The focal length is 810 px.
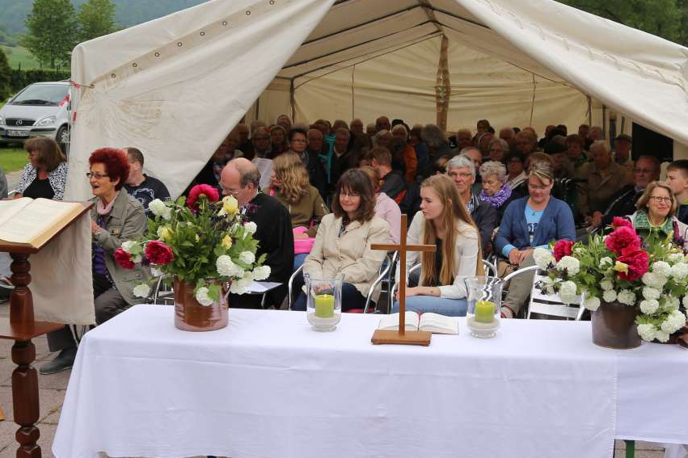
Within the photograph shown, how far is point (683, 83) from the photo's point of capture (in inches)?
211

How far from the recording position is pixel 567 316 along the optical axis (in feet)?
14.4

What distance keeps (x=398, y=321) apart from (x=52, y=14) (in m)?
55.2

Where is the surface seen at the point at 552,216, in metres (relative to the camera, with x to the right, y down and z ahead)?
(1.34, -0.08, 5.10)

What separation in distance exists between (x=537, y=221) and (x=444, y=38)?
262 inches

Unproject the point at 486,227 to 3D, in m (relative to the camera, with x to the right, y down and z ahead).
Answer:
(1.05, -0.01, 5.90)

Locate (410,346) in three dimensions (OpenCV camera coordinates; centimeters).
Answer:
(23, 39, 273)

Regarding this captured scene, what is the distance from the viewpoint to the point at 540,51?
5.00 m

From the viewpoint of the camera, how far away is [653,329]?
8.32ft

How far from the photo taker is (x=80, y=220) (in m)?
3.51

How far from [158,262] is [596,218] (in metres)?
4.49

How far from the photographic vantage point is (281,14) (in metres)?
5.34

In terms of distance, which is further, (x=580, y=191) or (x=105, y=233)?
(x=580, y=191)

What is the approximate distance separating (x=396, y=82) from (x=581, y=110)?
9.30 ft

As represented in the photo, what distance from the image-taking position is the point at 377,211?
481 centimetres

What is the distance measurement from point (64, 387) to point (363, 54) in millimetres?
7432

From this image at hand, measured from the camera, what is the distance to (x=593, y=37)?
5335mm

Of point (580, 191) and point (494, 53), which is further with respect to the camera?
point (494, 53)

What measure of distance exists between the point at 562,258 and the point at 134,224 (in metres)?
2.91

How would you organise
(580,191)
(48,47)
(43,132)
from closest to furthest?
(580,191) → (43,132) → (48,47)

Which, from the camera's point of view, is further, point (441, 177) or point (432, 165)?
point (432, 165)

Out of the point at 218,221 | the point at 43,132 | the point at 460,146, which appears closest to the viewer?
the point at 218,221

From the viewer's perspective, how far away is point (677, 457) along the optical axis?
9.11ft
